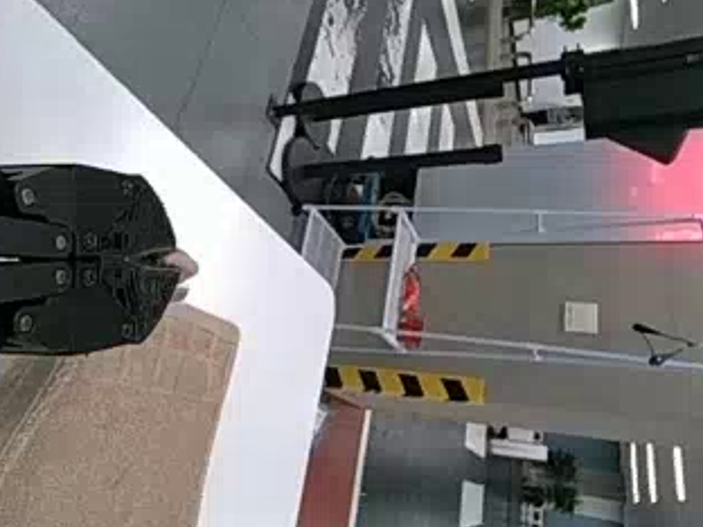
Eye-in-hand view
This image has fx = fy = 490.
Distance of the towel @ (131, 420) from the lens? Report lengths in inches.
13.0 in, roughly.
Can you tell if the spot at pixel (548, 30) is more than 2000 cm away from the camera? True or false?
False
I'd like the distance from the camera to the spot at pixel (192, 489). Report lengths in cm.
It's 38.2 cm away.
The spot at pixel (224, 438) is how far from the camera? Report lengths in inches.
17.3 in, roughly.
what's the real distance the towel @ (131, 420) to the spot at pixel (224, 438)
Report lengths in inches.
That's roughly 4.9 in.
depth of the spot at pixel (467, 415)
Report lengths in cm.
I'd estimate 238.4 cm.
